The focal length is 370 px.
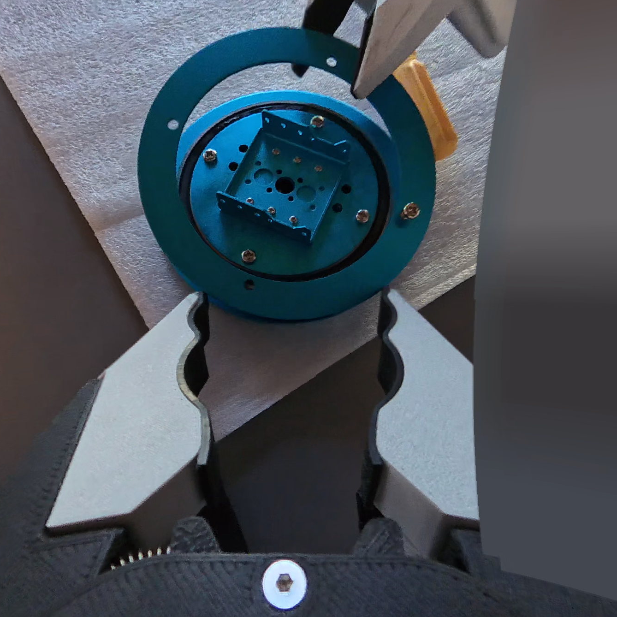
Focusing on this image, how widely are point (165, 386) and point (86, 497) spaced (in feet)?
0.094

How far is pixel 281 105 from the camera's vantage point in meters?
0.176

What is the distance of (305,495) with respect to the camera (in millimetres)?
150

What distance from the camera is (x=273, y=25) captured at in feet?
0.716

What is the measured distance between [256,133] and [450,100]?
12.5cm

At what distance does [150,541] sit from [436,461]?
0.179 feet

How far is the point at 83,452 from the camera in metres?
0.070

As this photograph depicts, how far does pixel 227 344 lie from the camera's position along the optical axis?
0.160 meters

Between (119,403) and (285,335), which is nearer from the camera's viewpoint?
(119,403)

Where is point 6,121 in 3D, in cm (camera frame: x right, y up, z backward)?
(-14.3, 8.7, -17.5)

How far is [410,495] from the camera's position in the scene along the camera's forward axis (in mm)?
65

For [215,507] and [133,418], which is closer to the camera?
[133,418]

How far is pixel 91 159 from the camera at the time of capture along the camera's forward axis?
0.175 m

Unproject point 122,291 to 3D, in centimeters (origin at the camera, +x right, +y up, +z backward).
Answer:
(-8.2, 0.7, -16.1)

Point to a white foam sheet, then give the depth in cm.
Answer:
(83, 17), 19.7 cm

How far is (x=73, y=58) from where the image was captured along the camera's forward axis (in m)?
0.189

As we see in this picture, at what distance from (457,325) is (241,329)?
105 millimetres

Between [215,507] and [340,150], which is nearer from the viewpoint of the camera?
[215,507]
